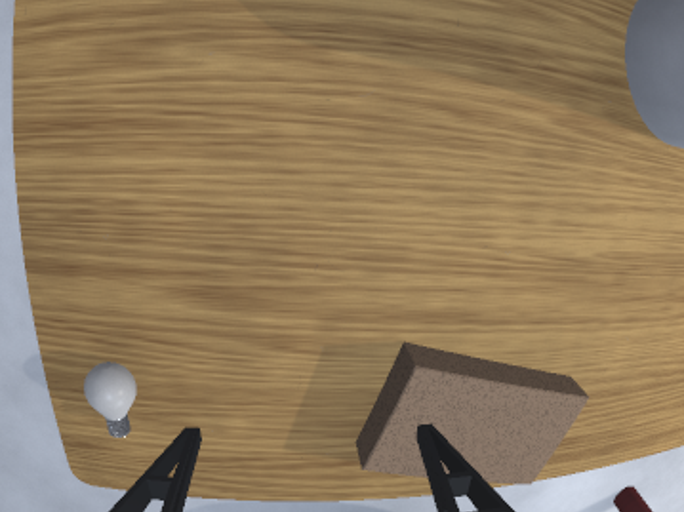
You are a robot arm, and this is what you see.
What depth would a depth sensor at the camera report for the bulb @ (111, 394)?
~8 inches
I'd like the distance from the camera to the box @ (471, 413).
~9 inches
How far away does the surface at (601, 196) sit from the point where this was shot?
~9 inches
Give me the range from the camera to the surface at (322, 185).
~8 inches
